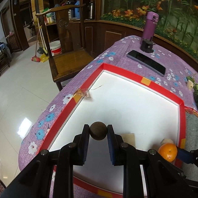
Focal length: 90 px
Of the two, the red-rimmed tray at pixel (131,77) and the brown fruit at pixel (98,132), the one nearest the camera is the brown fruit.
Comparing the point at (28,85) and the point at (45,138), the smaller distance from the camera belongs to the point at (45,138).
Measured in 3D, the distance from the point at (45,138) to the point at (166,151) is 189 mm.
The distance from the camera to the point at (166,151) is 95 mm.
